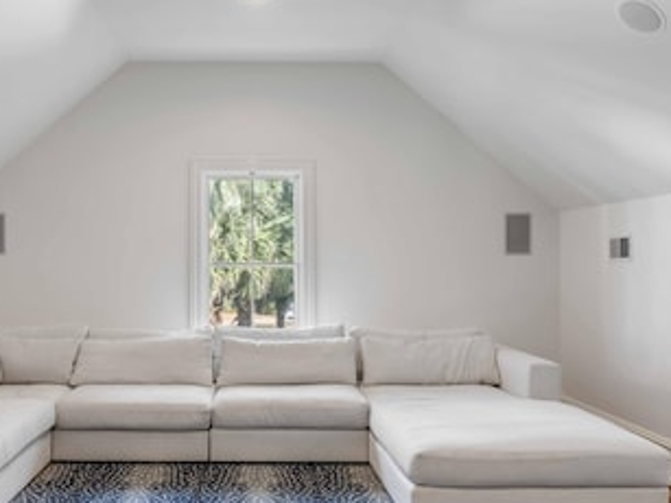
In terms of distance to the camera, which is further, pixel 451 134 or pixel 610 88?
pixel 451 134

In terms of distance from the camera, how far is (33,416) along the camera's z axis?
11.8ft

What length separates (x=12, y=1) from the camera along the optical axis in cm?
320

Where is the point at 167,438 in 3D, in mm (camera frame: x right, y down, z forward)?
(-1016, 1117, 3978)

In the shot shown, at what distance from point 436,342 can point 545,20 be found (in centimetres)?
226

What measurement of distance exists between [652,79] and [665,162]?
794mm

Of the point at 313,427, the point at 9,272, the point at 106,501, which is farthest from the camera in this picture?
the point at 9,272

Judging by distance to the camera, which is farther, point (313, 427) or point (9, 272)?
point (9, 272)

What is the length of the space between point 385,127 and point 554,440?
2.89 meters

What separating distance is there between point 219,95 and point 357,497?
10.4ft

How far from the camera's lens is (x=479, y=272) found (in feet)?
18.0

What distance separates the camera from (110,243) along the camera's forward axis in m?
5.11

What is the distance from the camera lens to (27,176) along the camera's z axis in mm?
5032

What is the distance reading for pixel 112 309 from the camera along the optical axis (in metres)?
5.11

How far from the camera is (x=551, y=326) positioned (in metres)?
5.59

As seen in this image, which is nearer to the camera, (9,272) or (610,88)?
(610,88)

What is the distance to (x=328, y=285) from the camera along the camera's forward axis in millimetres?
5325

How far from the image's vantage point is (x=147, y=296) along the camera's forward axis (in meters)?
5.15

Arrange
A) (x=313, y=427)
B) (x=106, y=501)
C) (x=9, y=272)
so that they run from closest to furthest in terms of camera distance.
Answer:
(x=106, y=501) → (x=313, y=427) → (x=9, y=272)

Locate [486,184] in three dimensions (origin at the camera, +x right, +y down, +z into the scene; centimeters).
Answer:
(116, -53, 549)

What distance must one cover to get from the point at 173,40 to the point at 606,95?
277 centimetres

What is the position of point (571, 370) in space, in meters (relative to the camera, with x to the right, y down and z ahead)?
(1.78, 0.91, 5.43)

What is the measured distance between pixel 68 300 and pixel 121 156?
1191 millimetres
